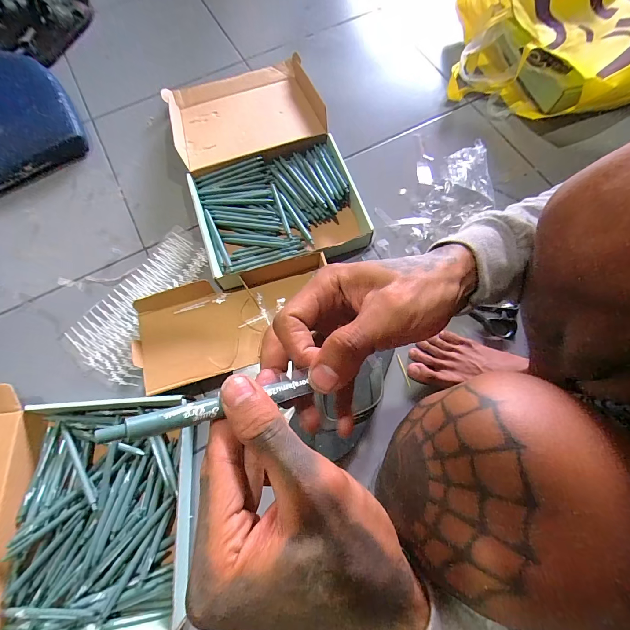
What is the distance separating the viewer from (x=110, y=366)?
564 mm

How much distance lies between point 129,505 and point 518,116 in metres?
1.02

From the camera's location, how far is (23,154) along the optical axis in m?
0.66

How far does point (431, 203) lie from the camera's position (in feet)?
2.10

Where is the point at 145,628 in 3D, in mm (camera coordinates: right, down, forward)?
(-221, 408, 417)

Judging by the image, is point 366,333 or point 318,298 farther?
point 318,298

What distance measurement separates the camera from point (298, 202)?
0.63 metres

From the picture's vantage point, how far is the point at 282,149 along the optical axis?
25.74 inches

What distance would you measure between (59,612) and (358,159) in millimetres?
891

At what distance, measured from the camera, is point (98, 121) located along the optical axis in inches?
29.03

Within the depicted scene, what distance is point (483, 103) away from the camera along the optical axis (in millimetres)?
701

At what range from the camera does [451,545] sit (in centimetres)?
13.4

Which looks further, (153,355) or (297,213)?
(297,213)

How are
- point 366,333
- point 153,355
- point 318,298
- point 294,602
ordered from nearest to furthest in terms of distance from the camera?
point 294,602 → point 366,333 → point 318,298 → point 153,355

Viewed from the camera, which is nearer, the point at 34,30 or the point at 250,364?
the point at 250,364

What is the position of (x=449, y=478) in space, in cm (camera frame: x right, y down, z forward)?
(5.9, 7.1, 14.0)

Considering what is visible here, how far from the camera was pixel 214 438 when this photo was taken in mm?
158

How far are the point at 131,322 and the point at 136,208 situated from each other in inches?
10.02

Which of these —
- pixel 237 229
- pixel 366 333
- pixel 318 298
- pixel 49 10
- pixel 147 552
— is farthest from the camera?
pixel 49 10

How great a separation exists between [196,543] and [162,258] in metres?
0.59

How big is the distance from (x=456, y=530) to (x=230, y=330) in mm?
494

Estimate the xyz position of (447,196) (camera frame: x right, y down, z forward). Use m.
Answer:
(0.261, -0.232, 0.630)

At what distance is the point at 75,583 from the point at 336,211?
70.4cm
